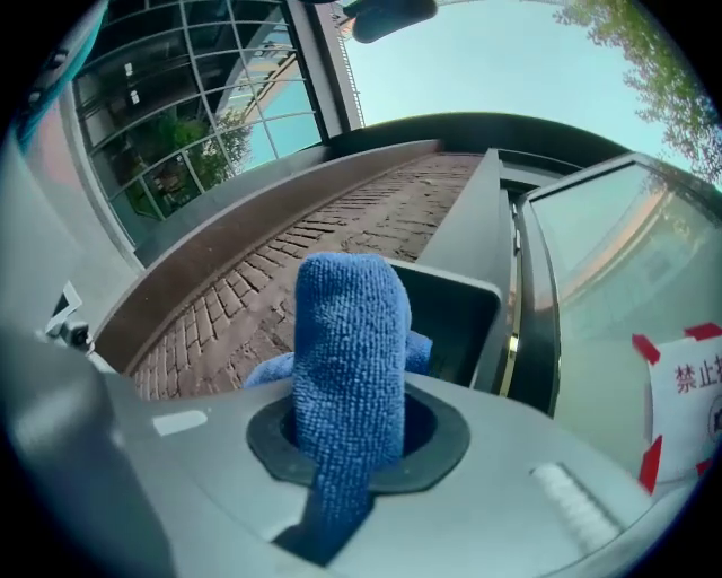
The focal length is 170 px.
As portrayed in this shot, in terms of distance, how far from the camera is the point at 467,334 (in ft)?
0.40

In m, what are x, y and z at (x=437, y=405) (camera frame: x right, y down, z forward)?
(0.031, 0.050, 0.059)

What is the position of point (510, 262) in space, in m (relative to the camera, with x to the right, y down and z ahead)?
(0.429, -0.066, 0.405)

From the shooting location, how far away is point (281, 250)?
691mm

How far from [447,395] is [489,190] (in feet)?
2.16

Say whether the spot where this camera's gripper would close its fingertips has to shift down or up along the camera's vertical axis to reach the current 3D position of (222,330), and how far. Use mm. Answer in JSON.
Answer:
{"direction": "down", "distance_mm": 83}

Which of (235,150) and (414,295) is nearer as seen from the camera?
(414,295)

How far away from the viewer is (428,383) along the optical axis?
0.07 m

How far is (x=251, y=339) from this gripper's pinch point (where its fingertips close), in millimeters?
399

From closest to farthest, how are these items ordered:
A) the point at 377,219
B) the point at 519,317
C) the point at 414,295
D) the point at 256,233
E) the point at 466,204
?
the point at 414,295 < the point at 519,317 < the point at 466,204 < the point at 377,219 < the point at 256,233

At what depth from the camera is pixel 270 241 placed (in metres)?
0.81

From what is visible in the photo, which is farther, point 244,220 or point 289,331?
point 244,220

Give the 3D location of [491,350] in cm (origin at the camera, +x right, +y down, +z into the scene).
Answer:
(23.0, 11.8, 25.4)

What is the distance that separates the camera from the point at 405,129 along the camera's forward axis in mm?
2581

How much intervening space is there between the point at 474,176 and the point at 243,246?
114.1cm

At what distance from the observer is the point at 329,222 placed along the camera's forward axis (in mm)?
779

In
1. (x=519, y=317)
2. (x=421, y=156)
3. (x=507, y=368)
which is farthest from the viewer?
(x=421, y=156)

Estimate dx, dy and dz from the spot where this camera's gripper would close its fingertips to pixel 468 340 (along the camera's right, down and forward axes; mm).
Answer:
(91, -9, 13)

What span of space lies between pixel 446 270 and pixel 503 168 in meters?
1.49

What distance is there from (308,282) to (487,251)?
0.30m

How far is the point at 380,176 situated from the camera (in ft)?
4.39

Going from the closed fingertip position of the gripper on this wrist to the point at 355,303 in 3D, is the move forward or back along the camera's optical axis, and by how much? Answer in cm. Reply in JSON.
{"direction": "back", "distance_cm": 4.7}

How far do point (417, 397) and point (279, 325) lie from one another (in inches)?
15.96

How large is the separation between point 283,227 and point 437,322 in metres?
0.95

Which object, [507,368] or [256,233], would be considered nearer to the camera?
[507,368]

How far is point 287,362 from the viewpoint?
0.11 m

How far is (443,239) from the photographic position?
300 millimetres
